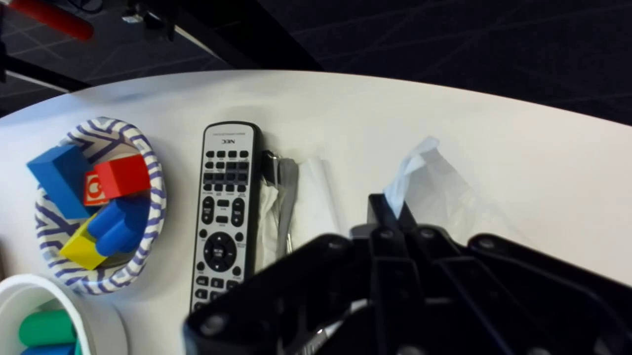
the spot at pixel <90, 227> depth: 11.7 inches.
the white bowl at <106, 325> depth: 11.5 inches.
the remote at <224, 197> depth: 10.7 inches.
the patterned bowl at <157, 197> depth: 10.9 inches.
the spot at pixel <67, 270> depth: 12.2 inches.
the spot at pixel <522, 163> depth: 8.7 inches.
